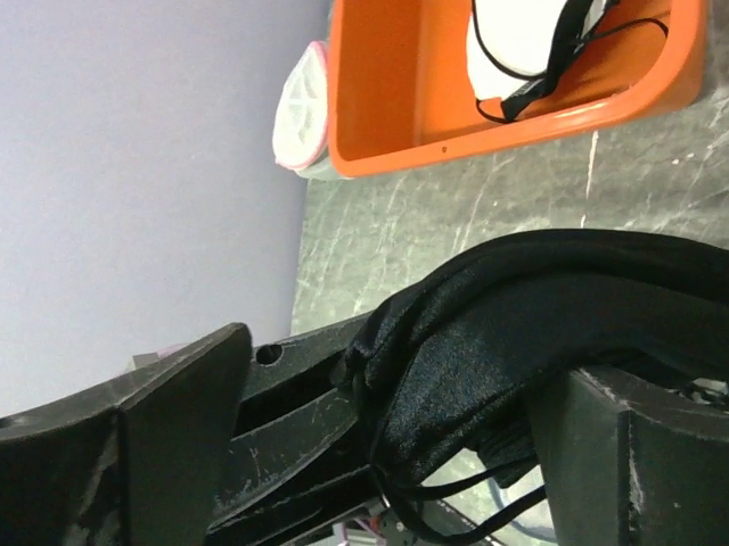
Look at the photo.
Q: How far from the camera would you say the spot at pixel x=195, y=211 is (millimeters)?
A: 747
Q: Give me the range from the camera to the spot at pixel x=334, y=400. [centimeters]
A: 16.3
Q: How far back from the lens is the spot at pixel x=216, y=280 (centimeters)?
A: 78.0
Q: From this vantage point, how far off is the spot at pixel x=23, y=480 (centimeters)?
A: 6.4
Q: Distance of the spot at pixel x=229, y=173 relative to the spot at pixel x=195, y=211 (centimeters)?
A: 7.7
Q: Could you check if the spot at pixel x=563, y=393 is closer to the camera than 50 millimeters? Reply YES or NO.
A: NO
